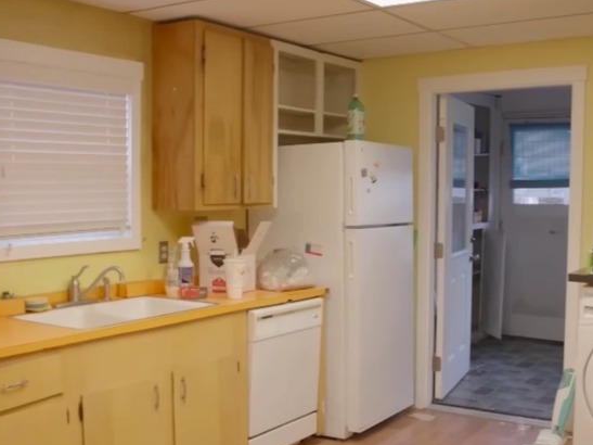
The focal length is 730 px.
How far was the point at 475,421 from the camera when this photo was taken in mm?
4317

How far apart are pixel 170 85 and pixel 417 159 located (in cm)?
169

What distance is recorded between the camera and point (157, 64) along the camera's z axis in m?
3.65

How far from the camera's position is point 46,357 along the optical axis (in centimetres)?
261

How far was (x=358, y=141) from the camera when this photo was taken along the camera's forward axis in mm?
3913

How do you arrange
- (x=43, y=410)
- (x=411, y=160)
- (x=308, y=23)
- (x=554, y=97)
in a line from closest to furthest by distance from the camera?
(x=43, y=410), (x=308, y=23), (x=411, y=160), (x=554, y=97)

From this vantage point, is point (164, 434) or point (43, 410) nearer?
point (43, 410)

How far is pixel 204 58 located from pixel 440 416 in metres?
2.54

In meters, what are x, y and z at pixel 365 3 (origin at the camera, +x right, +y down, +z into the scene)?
(0.31, -0.98, 3.26)

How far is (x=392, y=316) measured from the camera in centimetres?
427

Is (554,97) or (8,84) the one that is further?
(554,97)

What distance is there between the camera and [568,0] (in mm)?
3171

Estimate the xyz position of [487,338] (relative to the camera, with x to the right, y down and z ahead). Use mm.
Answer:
(1715, 1038, 6510)

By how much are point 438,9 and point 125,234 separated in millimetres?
1842

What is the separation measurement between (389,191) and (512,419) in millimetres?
1560

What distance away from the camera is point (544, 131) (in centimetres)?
625

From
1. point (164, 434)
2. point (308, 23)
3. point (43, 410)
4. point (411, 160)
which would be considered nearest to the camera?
point (43, 410)

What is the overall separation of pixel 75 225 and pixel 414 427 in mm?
2245

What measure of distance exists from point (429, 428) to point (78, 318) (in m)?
2.13

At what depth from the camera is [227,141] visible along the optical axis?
12.2 feet

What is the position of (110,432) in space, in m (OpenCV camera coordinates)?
(-0.72, 0.81, 2.85)

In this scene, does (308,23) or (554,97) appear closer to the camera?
(308,23)

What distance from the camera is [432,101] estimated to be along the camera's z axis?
14.8ft
